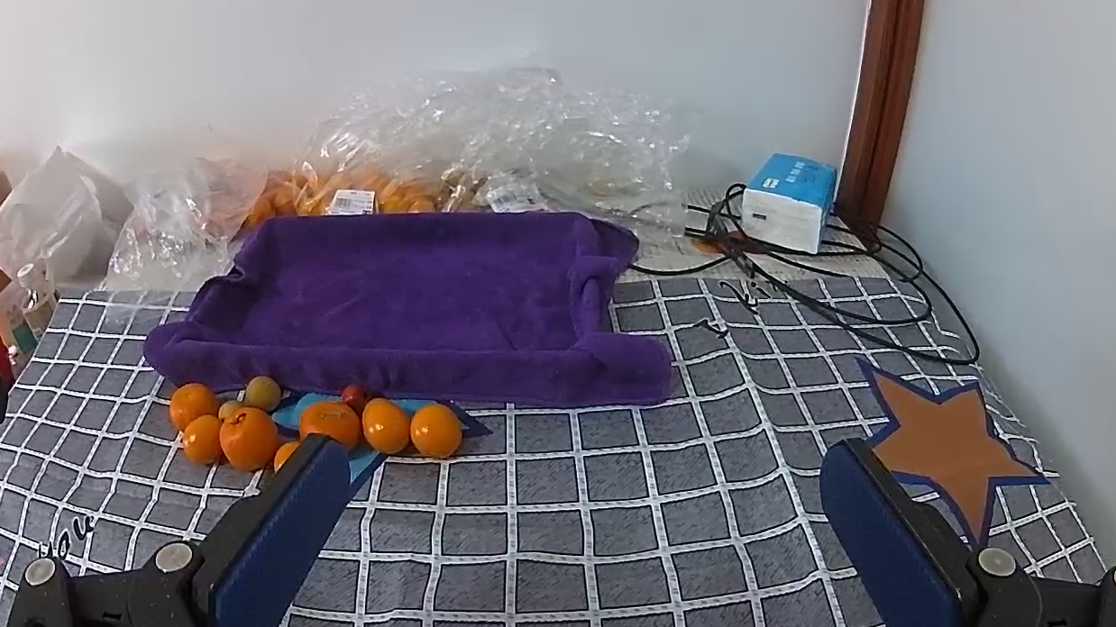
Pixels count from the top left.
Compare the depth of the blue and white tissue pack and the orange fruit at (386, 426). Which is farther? The blue and white tissue pack lies farther out.
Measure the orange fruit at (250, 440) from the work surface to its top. It's 3 centimeters tall.
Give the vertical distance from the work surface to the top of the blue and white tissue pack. It reaches 6 centimeters.
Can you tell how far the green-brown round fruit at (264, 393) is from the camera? Roughly 34 centimeters from the viewpoint.
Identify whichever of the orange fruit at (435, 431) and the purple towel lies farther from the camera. It would be the purple towel.
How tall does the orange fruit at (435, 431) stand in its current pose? I'd say 2 centimeters.
